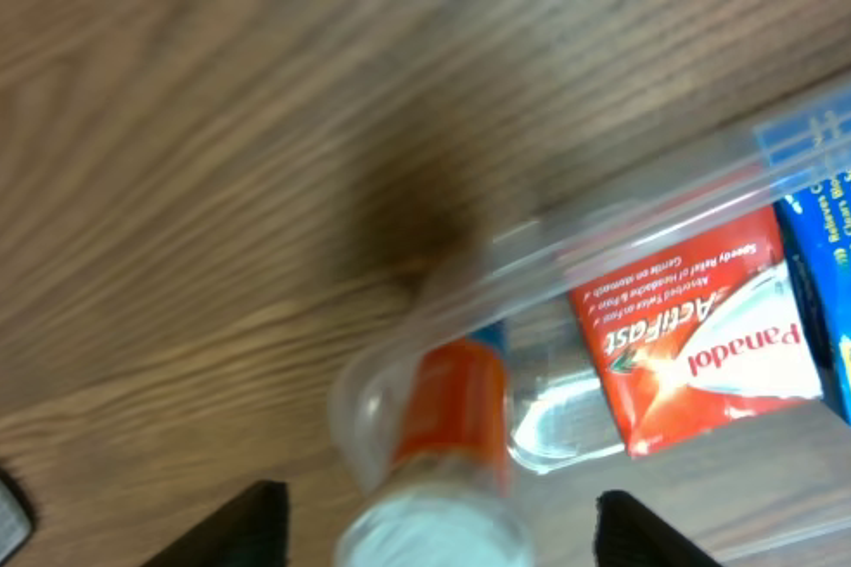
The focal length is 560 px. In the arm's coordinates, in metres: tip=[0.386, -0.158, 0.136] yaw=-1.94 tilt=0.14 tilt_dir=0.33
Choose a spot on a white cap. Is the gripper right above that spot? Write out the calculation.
White cap: at (435, 552)
Where the gripper would land: (435, 507)
Offset right in the picture ≈ 0.000 m
Offset up in the picture ≈ -0.009 m
Picture right, in the arm's axes = (cos(yaw), sin(yaw)) = (cos(-1.94), sin(-1.94)) = (-0.361, -0.933)
Picture up, in the arm's axes = (-sin(yaw), cos(yaw)) = (0.933, -0.361)
Move = offset right × picture right + offset up × picture up = 0.000 × (-0.361, -0.933) + (-0.009) × (0.933, -0.361) = (-0.008, 0.003) m
Target = tip + move = (0.386, -0.158) + (-0.008, 0.003) = (0.378, -0.155) m
Length of the move = √((-0.008)² + 0.003²) = 0.009 m
Lined up (within 0.02 m)? 0.009 < 0.02, so yes
